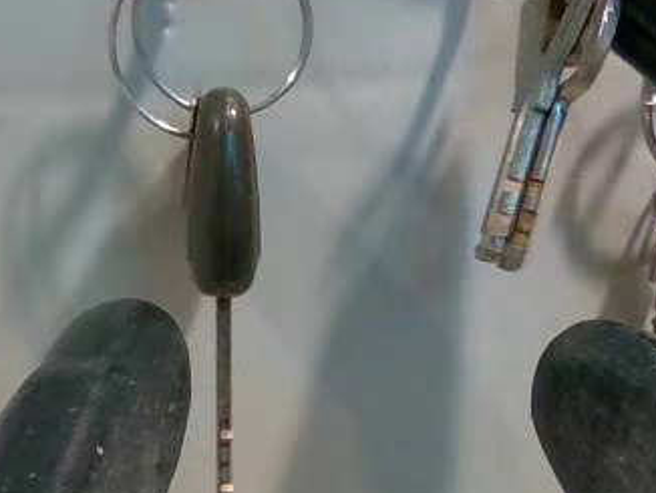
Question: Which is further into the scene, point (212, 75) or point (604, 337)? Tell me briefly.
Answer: Point (212, 75) is further.

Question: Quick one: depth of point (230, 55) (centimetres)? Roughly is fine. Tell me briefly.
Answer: Close to 15 cm.

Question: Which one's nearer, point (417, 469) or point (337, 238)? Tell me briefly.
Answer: I'd say point (337, 238).

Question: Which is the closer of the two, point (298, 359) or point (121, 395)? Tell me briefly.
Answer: point (121, 395)

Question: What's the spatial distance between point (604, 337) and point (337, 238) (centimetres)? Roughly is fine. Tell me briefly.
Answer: My estimate is 8 cm.

